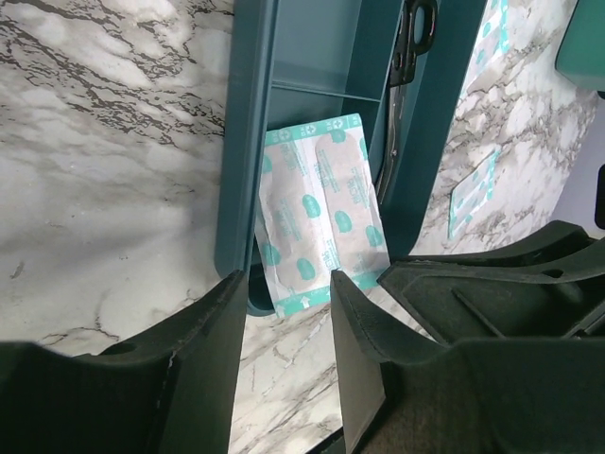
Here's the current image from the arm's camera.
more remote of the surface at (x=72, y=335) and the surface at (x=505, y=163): The surface at (x=505, y=163).
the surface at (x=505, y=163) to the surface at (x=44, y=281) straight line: 448 mm.
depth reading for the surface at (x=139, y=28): 125 mm.
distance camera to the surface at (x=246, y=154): 144 mm.
